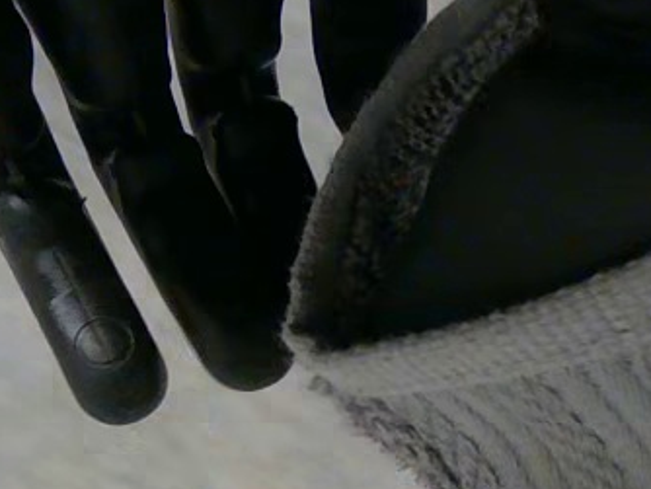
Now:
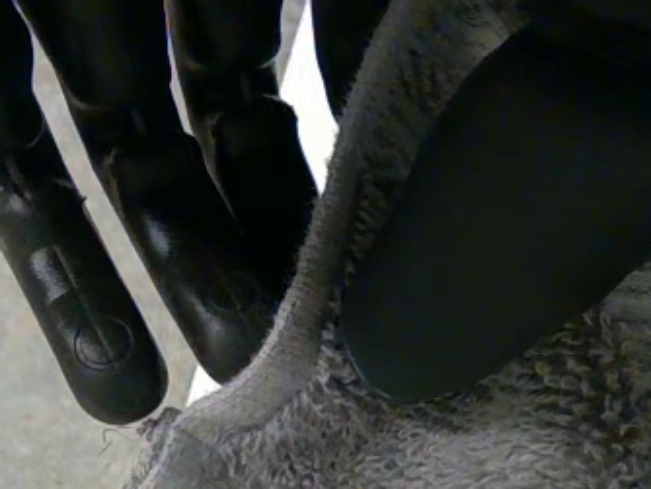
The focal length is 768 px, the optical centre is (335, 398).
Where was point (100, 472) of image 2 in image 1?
out of view
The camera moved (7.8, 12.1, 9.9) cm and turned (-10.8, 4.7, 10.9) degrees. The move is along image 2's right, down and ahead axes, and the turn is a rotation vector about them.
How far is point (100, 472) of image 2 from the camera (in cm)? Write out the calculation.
In image 1: out of view, so can't triangulate
Depth ≈ 52.2 cm
